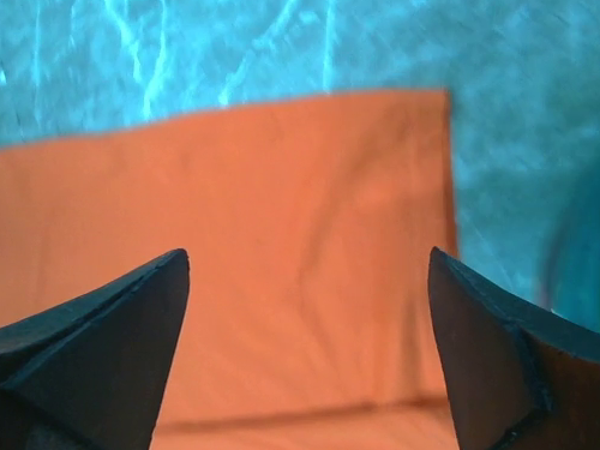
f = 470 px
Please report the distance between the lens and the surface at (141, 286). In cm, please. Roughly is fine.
11 cm.
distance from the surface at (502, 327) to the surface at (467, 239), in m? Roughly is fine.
0.17 m.
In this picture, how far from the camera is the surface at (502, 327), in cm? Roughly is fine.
9 cm.
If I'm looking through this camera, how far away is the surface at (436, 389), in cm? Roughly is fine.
27 cm.
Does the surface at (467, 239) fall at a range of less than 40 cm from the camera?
Yes.
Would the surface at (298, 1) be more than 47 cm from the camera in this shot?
No.
